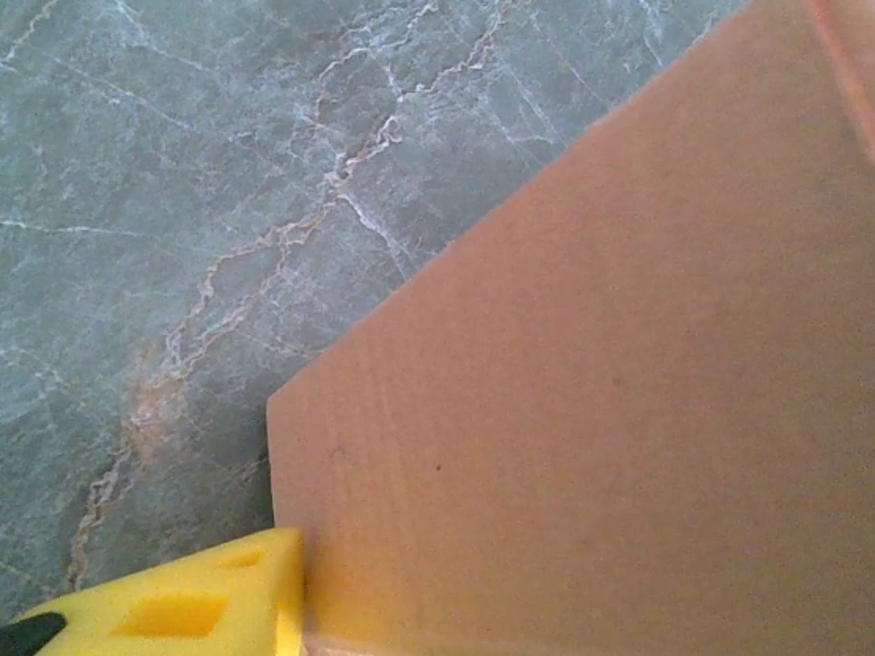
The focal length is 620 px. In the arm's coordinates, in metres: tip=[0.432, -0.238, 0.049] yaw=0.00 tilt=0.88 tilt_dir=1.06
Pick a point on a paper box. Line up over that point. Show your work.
Paper box: pixel (601, 387)
Where the gripper would land: (316, 531)
Error right in the picture ≈ -0.010 m, after correcting for the viewing angle (in raw pixels, the point is right of the landing spot)
Error up in the picture ≈ 0.015 m
Picture right, in the arm's axes = (cos(yaw), sin(yaw)) = (cos(0.00), sin(0.00)) = (1.000, 0.000)
Picture up, in the arm's axes = (-sin(yaw), cos(yaw)) = (0.000, 1.000)
Move = error right × picture right + error up × picture up = -0.010 × (1.000, 0.000) + 0.015 × (0.000, 1.000) = (-0.010, 0.015) m
Target = tip + move = (0.432, -0.238) + (-0.010, 0.015) = (0.422, -0.223) m
Distance to move = √((-0.010)² + 0.015²) = 0.018 m
Lined up to begin with (within 0.02 m)? 0.018 < 0.02, so yes
